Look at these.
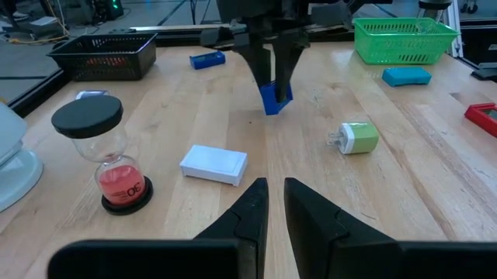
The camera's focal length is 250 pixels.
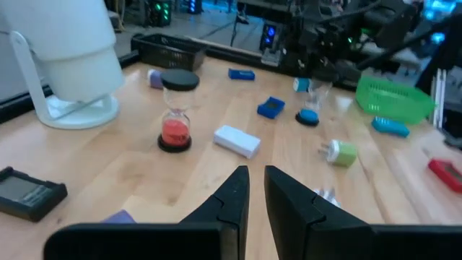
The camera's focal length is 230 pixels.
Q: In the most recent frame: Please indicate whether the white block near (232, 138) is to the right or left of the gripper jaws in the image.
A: left
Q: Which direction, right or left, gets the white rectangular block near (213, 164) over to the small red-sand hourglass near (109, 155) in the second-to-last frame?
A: left
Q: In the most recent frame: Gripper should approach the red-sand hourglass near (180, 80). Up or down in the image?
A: up
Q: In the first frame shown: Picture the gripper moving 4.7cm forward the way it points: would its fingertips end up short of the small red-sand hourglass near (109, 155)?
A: yes
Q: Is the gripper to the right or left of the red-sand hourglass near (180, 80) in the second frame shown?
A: right
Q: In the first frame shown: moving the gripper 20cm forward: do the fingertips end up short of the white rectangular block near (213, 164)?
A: no
